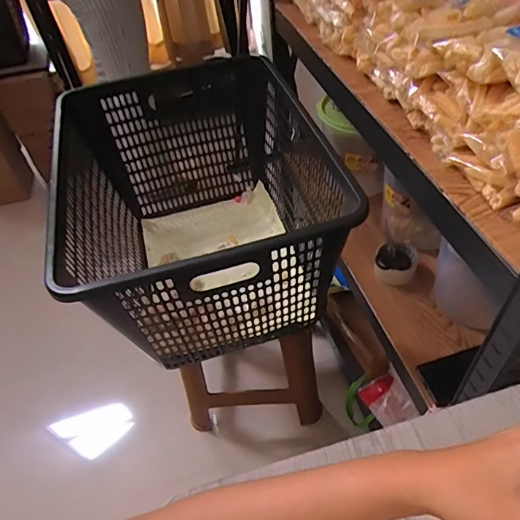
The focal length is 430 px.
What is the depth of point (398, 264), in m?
0.845
